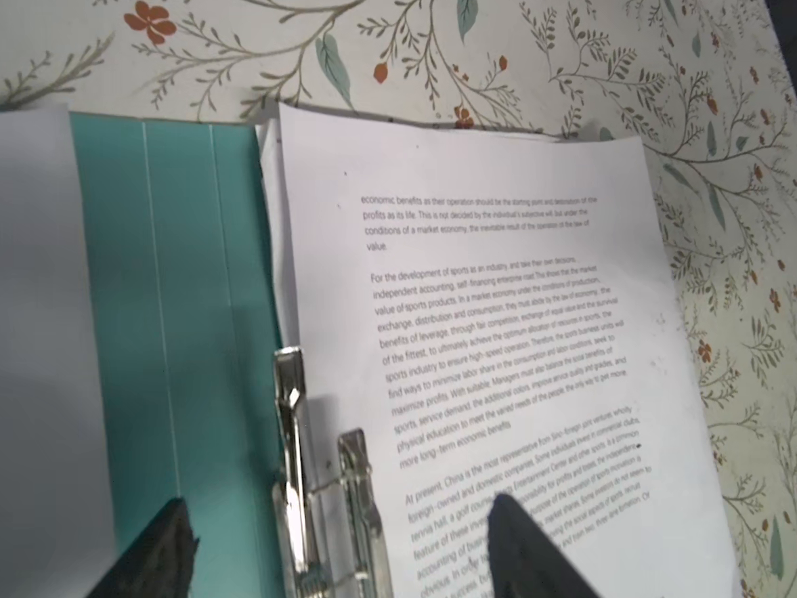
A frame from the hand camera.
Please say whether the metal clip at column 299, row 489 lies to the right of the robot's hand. no
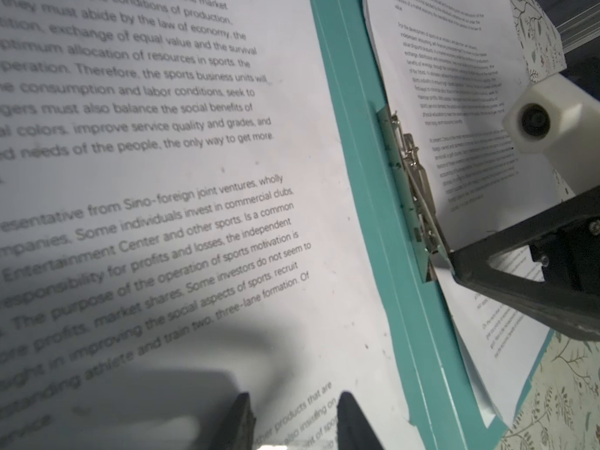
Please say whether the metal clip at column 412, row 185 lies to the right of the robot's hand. yes
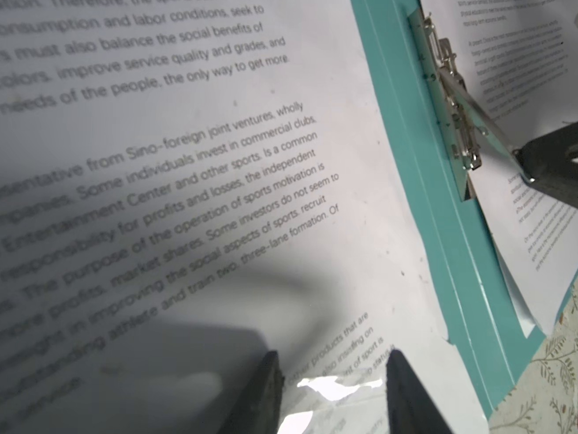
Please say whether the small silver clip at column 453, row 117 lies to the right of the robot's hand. yes
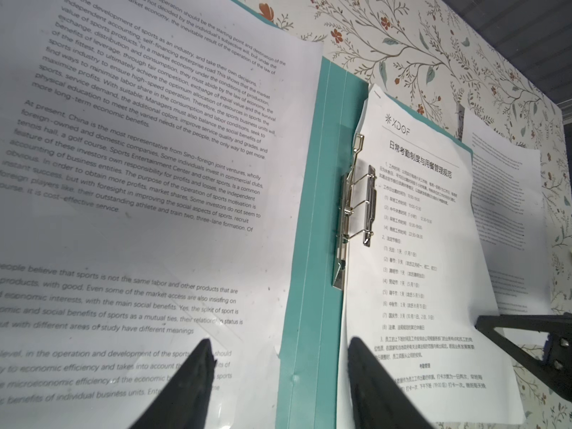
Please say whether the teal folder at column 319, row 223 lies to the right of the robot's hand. yes
